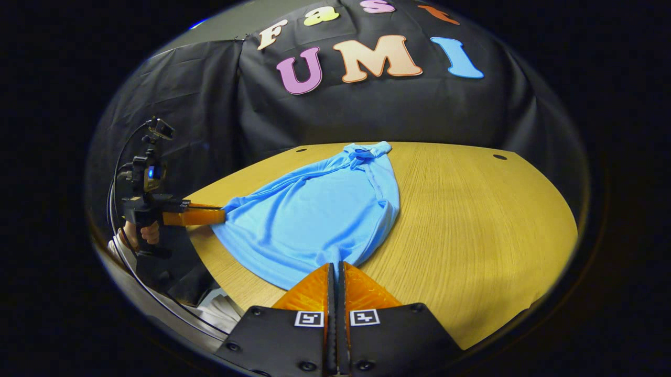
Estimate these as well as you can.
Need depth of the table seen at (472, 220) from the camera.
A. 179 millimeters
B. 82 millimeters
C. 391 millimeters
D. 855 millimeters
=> A
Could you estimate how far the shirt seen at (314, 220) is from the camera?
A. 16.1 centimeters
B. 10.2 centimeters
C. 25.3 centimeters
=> C
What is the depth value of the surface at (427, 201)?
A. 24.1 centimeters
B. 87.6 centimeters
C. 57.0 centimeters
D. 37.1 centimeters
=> A
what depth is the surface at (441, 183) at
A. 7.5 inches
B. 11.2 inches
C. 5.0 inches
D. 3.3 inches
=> B
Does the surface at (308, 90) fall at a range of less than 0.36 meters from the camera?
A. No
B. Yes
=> A
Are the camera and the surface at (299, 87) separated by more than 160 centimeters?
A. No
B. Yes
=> A
